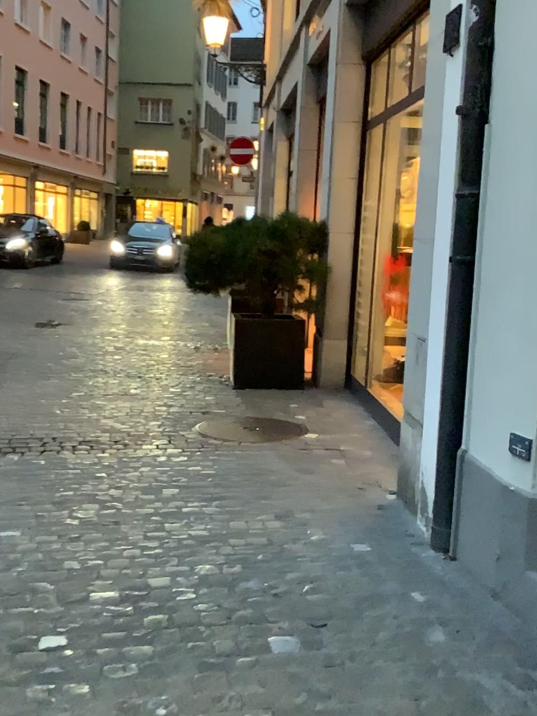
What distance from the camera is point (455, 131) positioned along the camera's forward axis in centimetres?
364

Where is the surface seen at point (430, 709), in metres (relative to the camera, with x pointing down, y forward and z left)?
(0.94, 2.40, -0.43)

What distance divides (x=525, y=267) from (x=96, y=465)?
263 cm

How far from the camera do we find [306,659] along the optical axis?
2654mm

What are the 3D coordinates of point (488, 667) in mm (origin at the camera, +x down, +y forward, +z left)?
(912, 2636, -646)

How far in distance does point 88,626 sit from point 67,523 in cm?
104

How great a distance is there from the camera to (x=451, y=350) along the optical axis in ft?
12.1

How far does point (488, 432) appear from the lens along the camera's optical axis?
3.28 meters

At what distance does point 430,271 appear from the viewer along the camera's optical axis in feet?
13.0

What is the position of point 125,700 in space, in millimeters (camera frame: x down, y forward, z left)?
(924, 2374, 387)

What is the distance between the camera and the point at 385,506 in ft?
13.8

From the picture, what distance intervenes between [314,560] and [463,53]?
6.92 ft

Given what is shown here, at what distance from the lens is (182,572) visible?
329 cm

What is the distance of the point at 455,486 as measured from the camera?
3.50m

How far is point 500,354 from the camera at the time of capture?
321 cm
